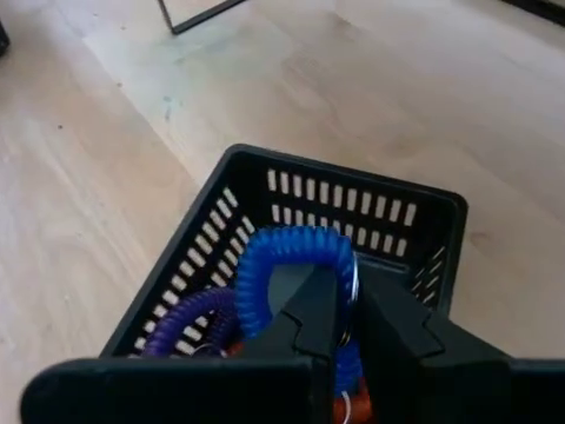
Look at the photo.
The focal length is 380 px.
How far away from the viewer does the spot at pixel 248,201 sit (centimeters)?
About 19.8 cm from the camera.
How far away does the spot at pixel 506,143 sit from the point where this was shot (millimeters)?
Its depth is about 233 mm.
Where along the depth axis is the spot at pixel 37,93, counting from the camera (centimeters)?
Roughly 33.1 cm.
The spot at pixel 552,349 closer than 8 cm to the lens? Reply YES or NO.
NO.
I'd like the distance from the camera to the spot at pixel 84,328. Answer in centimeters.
20.7 cm or so.
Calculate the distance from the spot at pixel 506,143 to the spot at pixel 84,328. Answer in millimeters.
Estimated: 270 mm.
